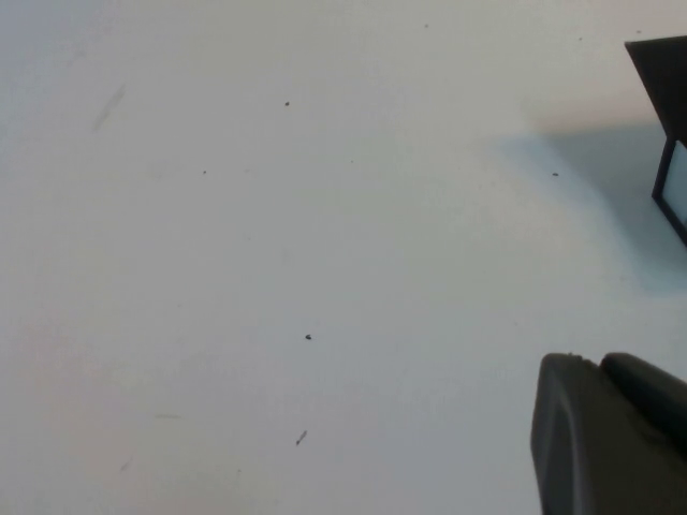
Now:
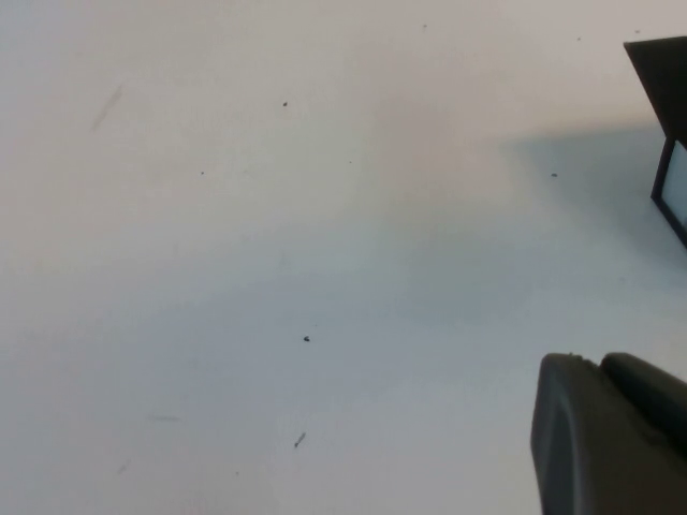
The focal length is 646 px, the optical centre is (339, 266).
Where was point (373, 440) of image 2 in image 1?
[373, 438]
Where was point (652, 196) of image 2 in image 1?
[652, 196]
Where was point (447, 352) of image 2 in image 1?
[447, 351]
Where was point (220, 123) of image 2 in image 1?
[222, 123]
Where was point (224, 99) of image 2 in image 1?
[226, 99]
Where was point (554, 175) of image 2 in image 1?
[555, 174]
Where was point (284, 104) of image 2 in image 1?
[286, 104]
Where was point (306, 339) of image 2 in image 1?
[308, 337]
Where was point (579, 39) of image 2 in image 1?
[580, 39]
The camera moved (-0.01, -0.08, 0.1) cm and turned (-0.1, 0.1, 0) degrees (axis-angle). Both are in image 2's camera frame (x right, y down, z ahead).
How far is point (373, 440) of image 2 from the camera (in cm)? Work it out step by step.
In image 1: (373, 438)
Lens distortion: small
With the camera's turn undone = (373, 438) rotated by (0.1, -0.1, 0) degrees = (372, 437)
Disparity in y = 437 - 440 = -3 px, too small to triangulate
Depth ~ 28.3 cm
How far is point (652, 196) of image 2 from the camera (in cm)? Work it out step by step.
In image 1: (652, 196)
Lens distortion: small
With the camera's turn undone = (652, 196) rotated by (0.1, -0.1, 0) degrees = (651, 195)
Disparity in x = 651 - 652 = -1 px, too small to triangulate
Depth ~ 37.0 cm
